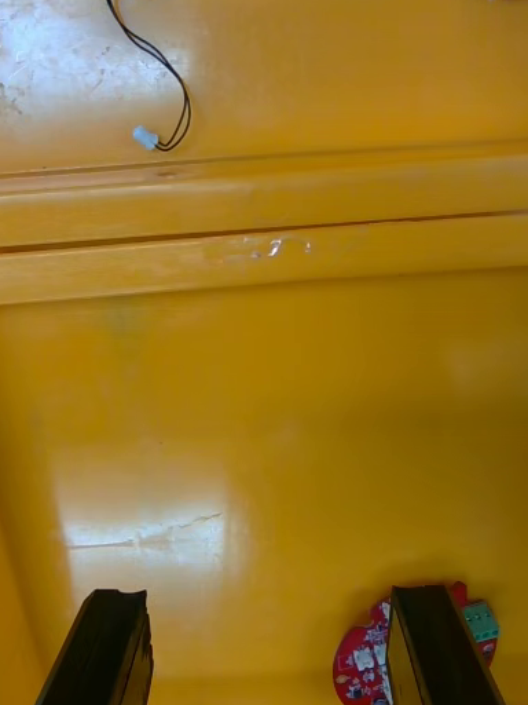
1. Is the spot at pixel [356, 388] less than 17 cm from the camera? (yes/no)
No
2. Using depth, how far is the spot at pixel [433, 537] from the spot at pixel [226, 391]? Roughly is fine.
~13 cm
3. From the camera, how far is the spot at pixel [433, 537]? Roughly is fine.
~27 cm
